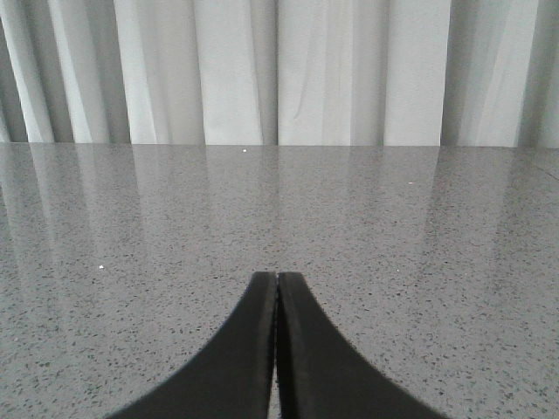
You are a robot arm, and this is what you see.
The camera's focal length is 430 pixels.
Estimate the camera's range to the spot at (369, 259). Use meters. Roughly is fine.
0.39 m
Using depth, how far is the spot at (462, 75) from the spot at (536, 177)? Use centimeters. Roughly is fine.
21 cm
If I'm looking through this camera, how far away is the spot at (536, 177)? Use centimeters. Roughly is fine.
59 cm
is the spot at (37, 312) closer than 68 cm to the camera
yes
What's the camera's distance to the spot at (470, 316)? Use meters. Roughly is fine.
0.31 m
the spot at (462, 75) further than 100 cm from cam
no
